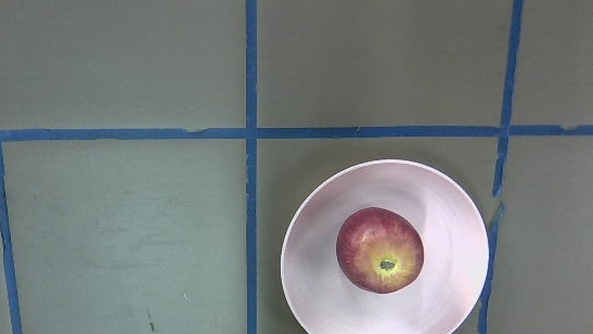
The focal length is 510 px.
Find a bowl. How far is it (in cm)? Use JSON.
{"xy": [360, 324], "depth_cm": 51.2}
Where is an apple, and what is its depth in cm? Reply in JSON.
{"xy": [379, 248], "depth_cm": 42.4}
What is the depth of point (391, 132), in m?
0.475
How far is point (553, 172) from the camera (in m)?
0.487
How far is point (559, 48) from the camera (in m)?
0.460
